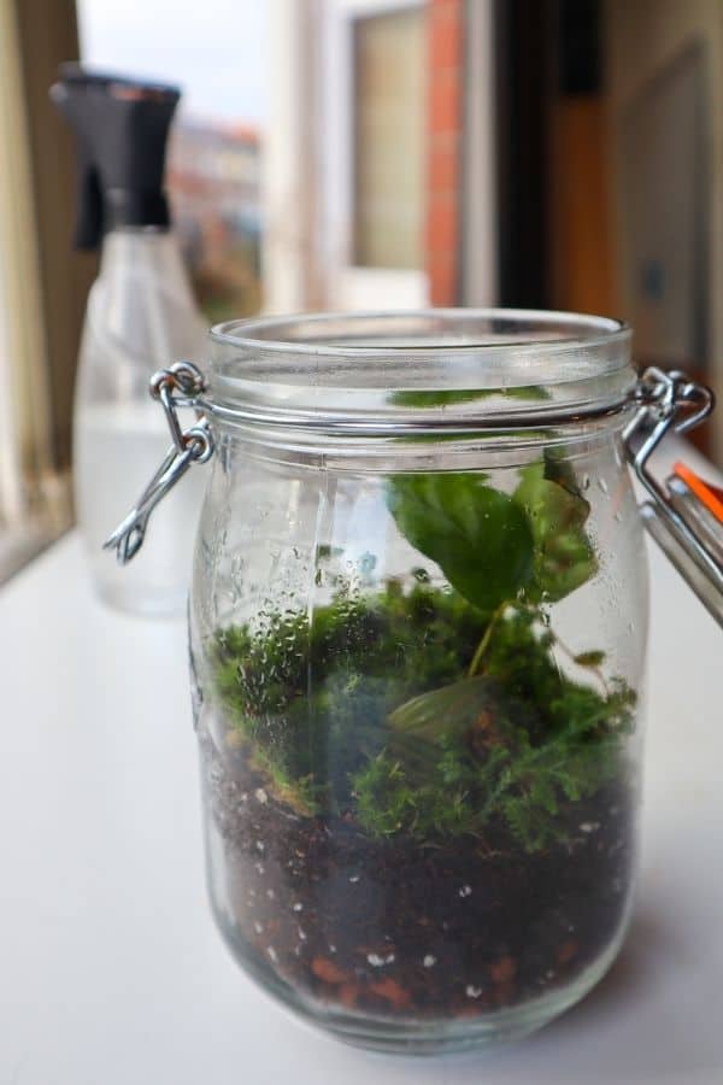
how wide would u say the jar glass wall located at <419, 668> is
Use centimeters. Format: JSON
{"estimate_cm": 11}
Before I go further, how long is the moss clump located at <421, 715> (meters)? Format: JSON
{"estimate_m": 0.10}
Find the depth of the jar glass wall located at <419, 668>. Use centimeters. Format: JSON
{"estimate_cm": 39}
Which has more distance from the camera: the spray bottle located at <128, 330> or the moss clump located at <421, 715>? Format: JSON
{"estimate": "spray bottle"}
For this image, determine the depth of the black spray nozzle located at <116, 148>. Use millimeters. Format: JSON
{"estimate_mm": 688}
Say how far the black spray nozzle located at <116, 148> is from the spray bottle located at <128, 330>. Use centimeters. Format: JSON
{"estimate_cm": 8}
